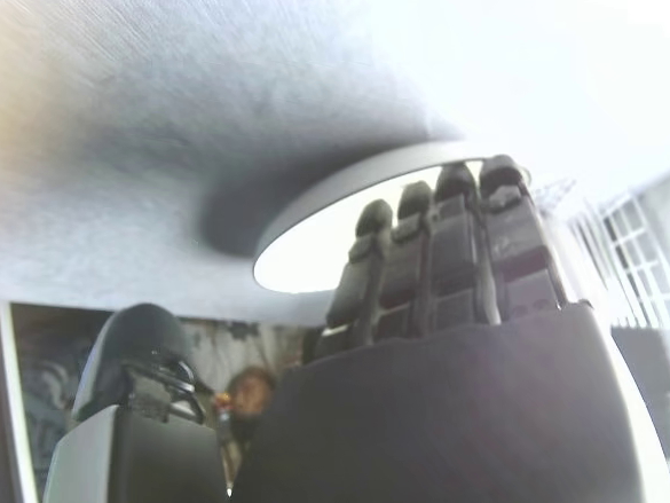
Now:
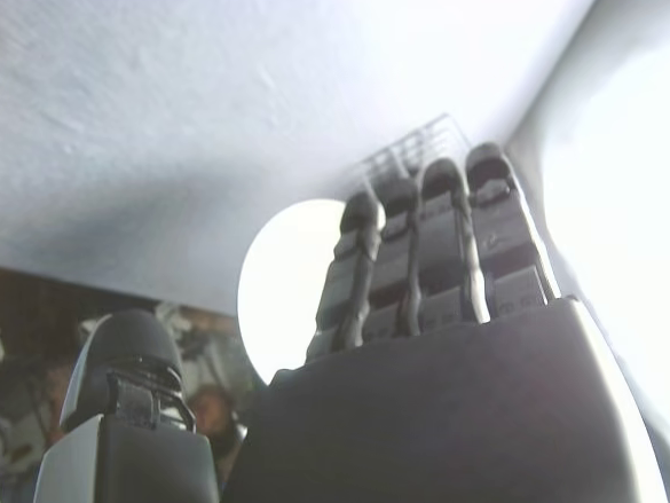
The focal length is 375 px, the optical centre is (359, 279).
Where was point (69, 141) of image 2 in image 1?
[153, 194]
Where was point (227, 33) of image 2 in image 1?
[406, 68]
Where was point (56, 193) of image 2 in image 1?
[129, 243]
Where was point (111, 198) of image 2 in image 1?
[195, 246]
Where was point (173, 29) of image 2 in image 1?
[333, 59]
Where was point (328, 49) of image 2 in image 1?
[527, 90]
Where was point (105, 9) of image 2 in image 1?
[238, 26]
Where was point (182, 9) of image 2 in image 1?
[357, 31]
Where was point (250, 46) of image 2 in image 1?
[429, 84]
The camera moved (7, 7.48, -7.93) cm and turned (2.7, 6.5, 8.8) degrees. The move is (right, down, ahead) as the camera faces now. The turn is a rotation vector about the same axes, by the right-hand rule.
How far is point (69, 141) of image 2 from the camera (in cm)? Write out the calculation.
Same point in image 1: (153, 194)
Lens distortion: small
Corrected for the turn = (153, 194) rotated by (-2.7, -6.5, -8.8) degrees = (85, 245)
Parallax in y = 245 − 141 = 104 px
Pixels from centre = 245 − 279 = -34 px
Depth = (focal length × move down − pixels from centre × move ahead) / parallax = (375 × 7.48 − (-34) × (-7.93)) / 104 = (2805 − 269.62) / 104 = 2535.38 / 104 = 24.4 cm
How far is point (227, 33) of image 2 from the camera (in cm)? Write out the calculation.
Same point in image 1: (406, 68)
Lens distortion: small
Corrected for the turn = (406, 68) rotated by (-2.7, -6.5, -8.8) degrees = (332, 90)
Parallax in x = 332 − 227 = 105 px
Pixels from centre = 332 − 359 = -27 px
Depth = (focal length × move right − pixels from centre × move ahead) / parallax = (375 × 7 − (-27) × (-7.93)) / 105 = (2625 − 214.11) / 105 = 2410.89 / 105 = 23.0 cm
